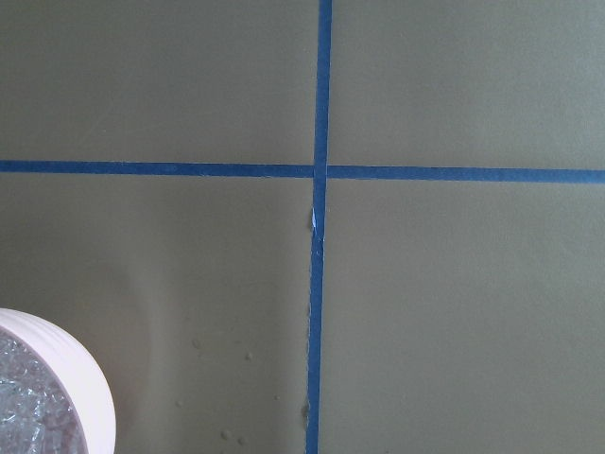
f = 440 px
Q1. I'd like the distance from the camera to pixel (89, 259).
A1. 0.364m.

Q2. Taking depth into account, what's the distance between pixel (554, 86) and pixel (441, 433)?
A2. 0.282m.

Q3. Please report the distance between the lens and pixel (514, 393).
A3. 0.340m.

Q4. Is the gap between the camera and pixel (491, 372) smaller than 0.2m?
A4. No.

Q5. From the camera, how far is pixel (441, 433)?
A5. 0.345m.

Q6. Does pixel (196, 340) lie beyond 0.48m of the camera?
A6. No.

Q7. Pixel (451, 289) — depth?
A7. 0.341m.

